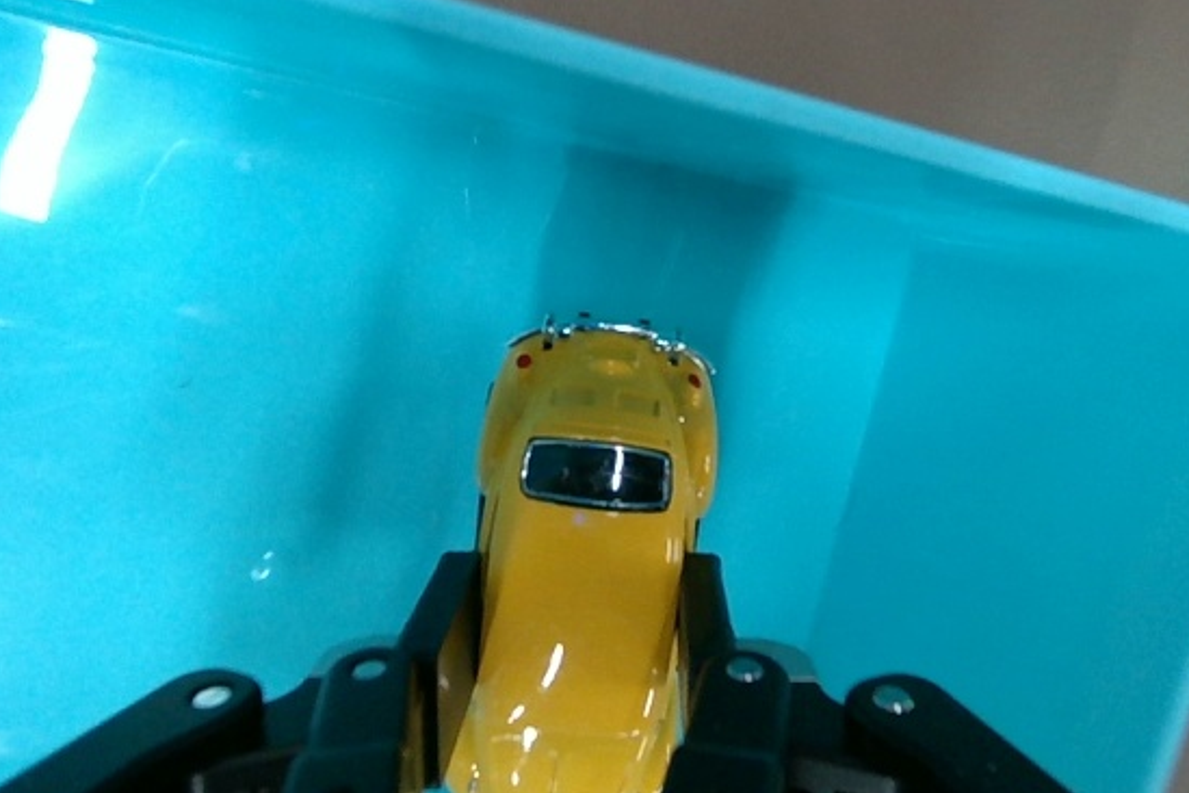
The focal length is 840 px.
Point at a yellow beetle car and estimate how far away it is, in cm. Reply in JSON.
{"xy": [596, 449], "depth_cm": 14.7}
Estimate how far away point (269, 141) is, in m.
0.175
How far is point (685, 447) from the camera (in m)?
0.154
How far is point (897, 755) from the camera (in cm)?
9.9
